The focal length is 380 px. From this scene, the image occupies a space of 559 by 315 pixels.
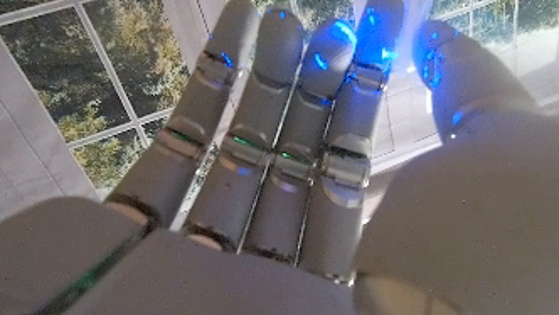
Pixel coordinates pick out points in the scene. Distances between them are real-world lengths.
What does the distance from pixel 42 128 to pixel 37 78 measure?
79 millimetres

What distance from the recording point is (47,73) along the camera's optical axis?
2.127ft

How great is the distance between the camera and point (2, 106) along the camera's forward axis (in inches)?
25.71

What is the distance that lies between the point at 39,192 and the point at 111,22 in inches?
12.24

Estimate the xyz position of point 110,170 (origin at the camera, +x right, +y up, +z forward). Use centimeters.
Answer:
(-30.3, -2.4, 73.9)

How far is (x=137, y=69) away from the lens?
0.678 meters

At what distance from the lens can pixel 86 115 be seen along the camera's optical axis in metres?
0.689

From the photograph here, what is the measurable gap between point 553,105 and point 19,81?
1.202 m

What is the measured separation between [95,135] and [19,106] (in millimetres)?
109

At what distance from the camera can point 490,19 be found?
80.9 cm

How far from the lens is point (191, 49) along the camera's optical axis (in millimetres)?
684

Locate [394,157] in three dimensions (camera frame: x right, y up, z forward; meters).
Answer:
(0.283, 0.000, 0.879)

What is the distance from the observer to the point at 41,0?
606 millimetres

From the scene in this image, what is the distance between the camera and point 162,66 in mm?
685

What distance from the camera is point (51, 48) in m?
0.635

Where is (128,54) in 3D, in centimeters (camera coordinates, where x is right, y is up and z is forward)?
(-24.2, 15.7, 66.5)
